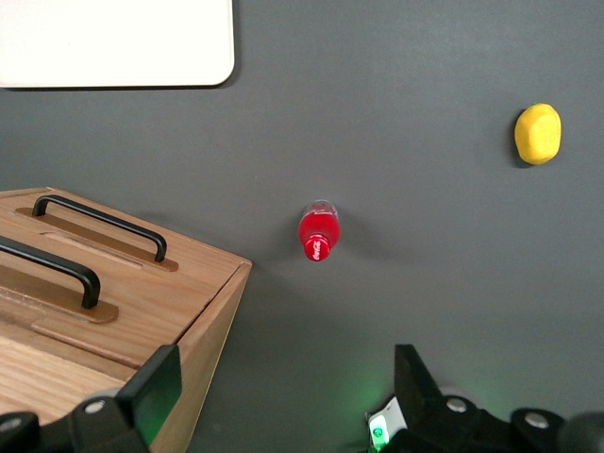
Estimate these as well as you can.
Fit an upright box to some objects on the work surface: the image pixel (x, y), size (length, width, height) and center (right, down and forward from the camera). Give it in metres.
red bottle: [319, 226], [0.048, 0.043, 0.184], [0.022, -0.005, 0.468] m
yellow lemon: [538, 130], [0.079, 0.050, 0.041], [0.323, -0.128, 0.500] m

